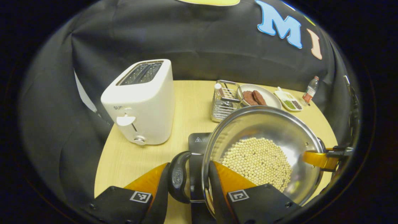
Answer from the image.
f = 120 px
For my depth test, please say which of the induction cooktop near [197, 141] and the beans near [259, 161] is the farther object.
a: the beans
b: the induction cooktop
b
Pixel [140, 86] is how far from the camera?
a: 7.5 inches
b: 3.8 inches
a
distance camera pixel [181, 181]
a: 4.0 inches
b: 1.9 inches
a
Is pixel [257, 44] in front of pixel [105, 174], as seen from the camera?
a: No
b: Yes
a
Find the distance between pixel [194, 67] and the camera.
a: 30.2 inches
b: 7.6 inches
c: 12.0 inches
d: 19.0 inches
d
Pixel [212, 112] is less than 9.4 inches from camera, true?
a: No
b: Yes
a
Depth reading at pixel [171, 184]?
a: 3.7 inches
b: 1.8 inches
a
For the log: distance between the induction cooktop near [197, 141] and the beans near [259, 161]?
a: 5.9 inches
b: 3.9 inches
a
